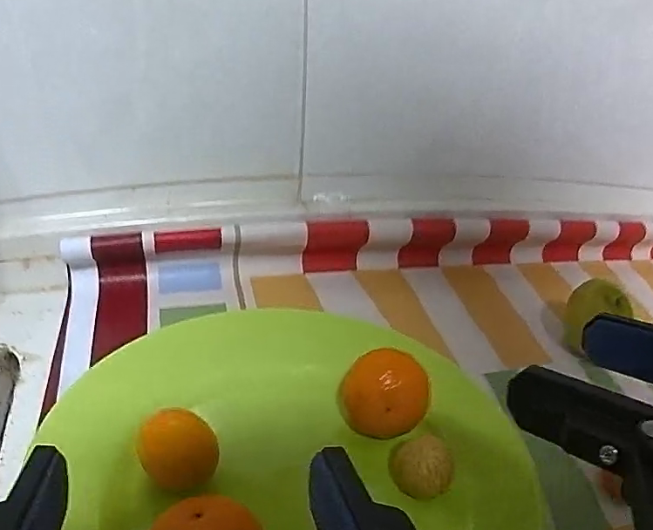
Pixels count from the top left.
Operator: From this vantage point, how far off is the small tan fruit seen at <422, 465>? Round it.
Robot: 21 centimetres.
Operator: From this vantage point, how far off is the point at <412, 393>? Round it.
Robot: 23 centimetres.
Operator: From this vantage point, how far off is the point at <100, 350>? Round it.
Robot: 28 centimetres.
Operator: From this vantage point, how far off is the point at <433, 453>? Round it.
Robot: 21 centimetres.
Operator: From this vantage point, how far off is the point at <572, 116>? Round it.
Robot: 38 centimetres.
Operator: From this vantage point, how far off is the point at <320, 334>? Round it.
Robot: 28 centimetres.
